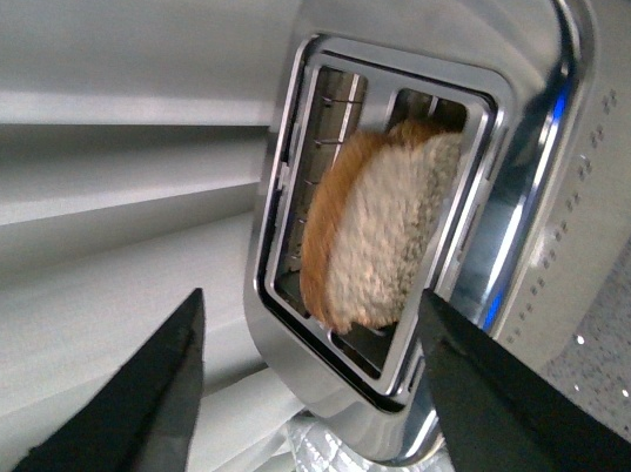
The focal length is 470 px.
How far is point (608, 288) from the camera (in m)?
0.31
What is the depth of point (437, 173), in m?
0.19
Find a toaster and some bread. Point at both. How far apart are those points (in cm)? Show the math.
Toaster: pixel (522, 142), depth ~ 16.8 cm
Bread: pixel (380, 227), depth ~ 20.3 cm
Difference across the image ~ 5.4 cm
Depth difference = 20.3 - 16.8 = 3.5 cm
Distance = sqrt(difference across the image**2 + depth difference**2) = sqrt(5.4**2 + 3.5**2) = 6.4 cm
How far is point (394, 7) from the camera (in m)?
0.20
